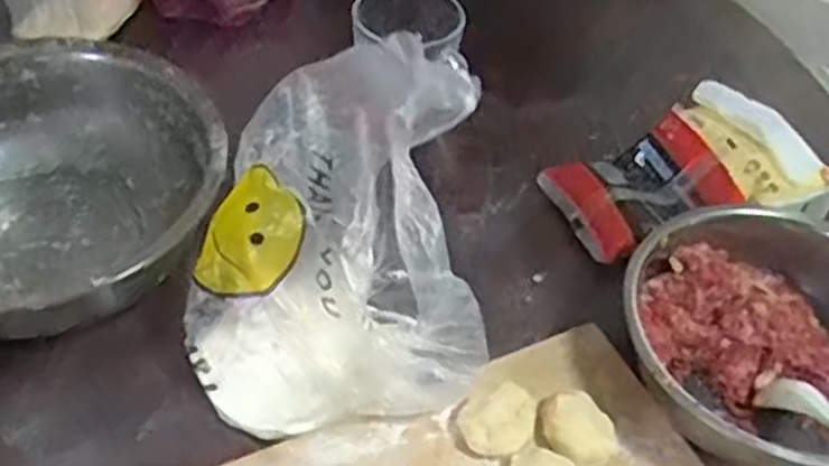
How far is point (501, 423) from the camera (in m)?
0.571
